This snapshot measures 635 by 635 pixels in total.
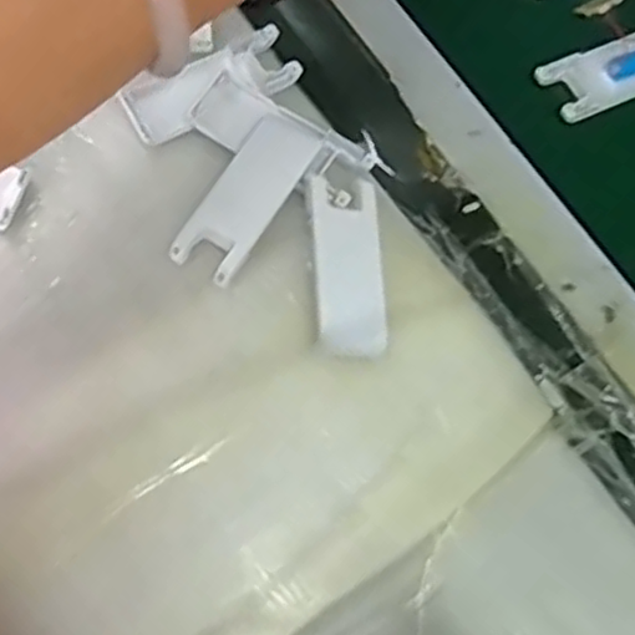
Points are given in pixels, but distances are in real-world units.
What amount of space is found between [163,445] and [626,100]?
14.24 inches

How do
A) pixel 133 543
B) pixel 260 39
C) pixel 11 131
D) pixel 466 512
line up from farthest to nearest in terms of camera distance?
1. pixel 260 39
2. pixel 466 512
3. pixel 133 543
4. pixel 11 131

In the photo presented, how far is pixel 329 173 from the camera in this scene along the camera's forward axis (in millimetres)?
449

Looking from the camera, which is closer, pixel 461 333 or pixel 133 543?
pixel 133 543

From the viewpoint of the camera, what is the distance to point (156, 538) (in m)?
0.38

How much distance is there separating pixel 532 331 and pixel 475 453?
3.29 inches

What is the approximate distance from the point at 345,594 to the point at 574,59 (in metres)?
0.35

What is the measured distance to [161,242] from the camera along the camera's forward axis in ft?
1.43

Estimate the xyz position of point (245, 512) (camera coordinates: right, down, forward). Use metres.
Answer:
(-0.037, 0.098, 0.395)

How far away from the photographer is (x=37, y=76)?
30.9cm

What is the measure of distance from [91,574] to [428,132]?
0.32 meters

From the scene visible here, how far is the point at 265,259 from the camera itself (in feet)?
1.41

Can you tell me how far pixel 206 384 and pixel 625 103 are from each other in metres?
0.33

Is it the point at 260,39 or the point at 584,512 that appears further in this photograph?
the point at 260,39

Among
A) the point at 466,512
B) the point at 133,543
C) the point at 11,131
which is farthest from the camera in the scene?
the point at 466,512

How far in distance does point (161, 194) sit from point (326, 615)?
0.794 ft

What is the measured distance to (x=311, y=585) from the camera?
1.280 feet

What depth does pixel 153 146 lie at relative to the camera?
0.45 metres

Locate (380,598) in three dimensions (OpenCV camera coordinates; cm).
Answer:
(2.9, 13.9, 39.8)

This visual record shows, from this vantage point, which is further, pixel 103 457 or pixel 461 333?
pixel 461 333

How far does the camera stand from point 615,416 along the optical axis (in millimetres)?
456

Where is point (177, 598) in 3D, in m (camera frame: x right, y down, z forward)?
(-0.069, 0.137, 0.378)

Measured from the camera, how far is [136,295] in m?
0.42
